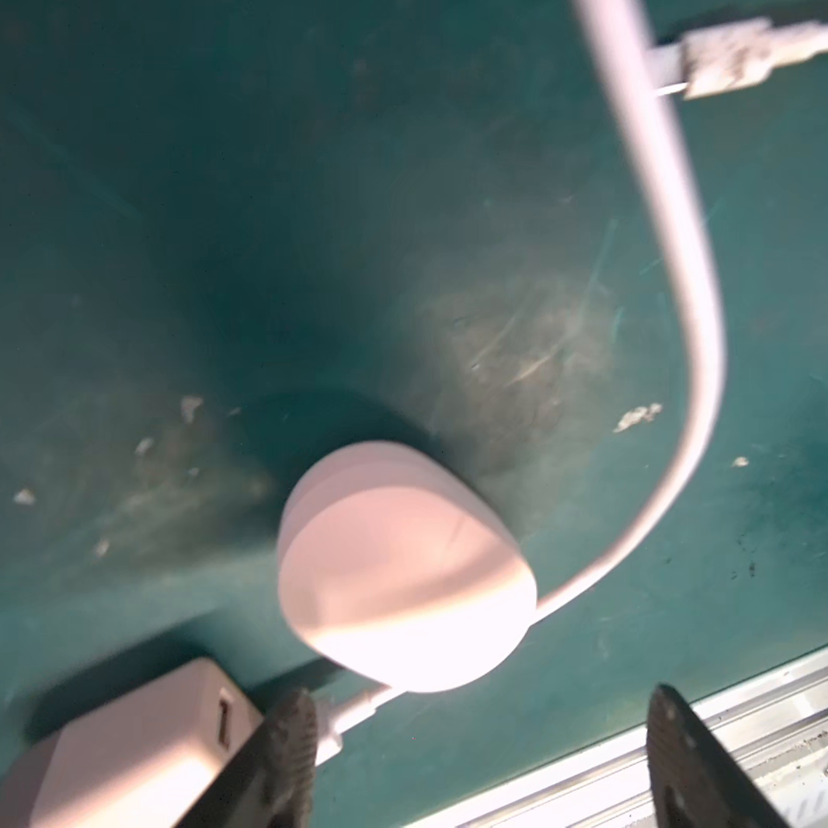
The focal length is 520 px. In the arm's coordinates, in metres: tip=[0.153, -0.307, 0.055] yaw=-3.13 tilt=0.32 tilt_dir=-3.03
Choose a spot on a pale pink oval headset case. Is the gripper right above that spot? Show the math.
Pale pink oval headset case: at (402, 565)
Where the gripper would land: (460, 642)
Error right in the image ~ -0.010 m
Error up in the image ~ 0.018 m
Image right, in the arm's axes = (cos(yaw), sin(yaw)) = (cos(-3.13), sin(-3.13)) = (-1.000, -0.012)
Image up, in the arm's axes = (-sin(yaw), cos(yaw)) = (0.012, -1.000)
Move = error right * image right + error up * image up = -0.010 * (-1.000, -0.012) + 0.018 * (0.012, -1.000) = (0.010, -0.018) m
Goal = tip + move = (0.153, -0.307) + (0.010, -0.018) = (0.163, -0.325) m
Length of the move = sqrt(0.010**2 + (-0.018)**2) = 0.021 m
Lined up (within 0.02 m)? 0.021 >= 0.02, so no
